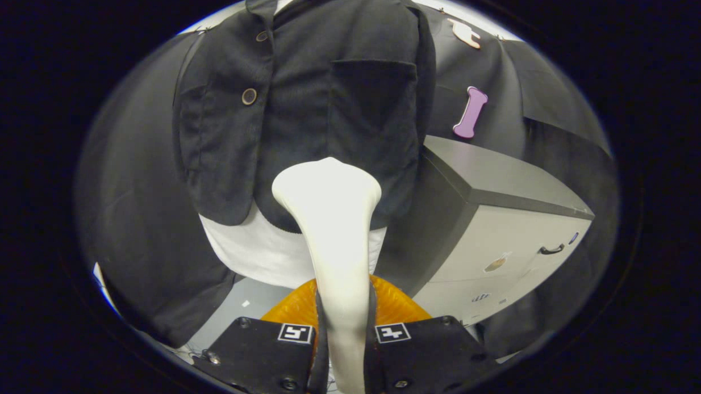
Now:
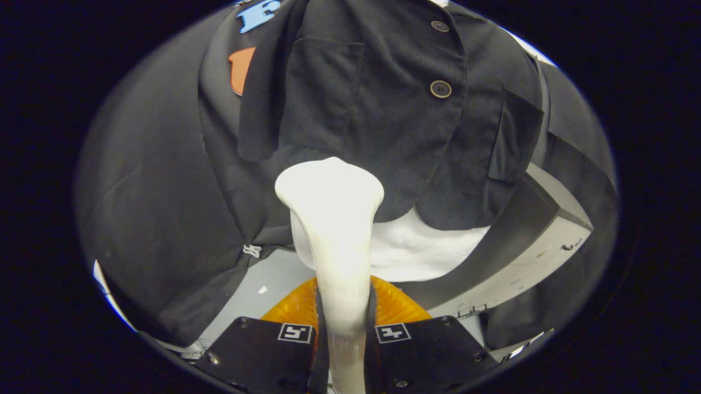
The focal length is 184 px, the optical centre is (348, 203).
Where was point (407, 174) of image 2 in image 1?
[237, 182]
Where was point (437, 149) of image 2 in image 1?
[248, 155]
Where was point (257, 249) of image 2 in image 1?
hidden
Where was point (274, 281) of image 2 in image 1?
[255, 296]
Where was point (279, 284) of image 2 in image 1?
[261, 298]
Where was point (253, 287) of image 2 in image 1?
[236, 301]
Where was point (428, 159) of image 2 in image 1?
[245, 167]
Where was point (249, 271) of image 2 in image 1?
[233, 287]
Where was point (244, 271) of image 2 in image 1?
[230, 287]
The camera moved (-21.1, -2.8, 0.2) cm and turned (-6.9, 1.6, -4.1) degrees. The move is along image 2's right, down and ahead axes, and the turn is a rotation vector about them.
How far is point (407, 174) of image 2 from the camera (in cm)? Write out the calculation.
Match in image 1: (237, 182)
Lens distortion: too large to triangulate
Estimated depth ≈ 19.3 cm
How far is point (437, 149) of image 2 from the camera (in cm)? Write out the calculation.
Match in image 1: (248, 155)
Lens distortion: too large to triangulate
Estimated depth ≈ 17.0 cm
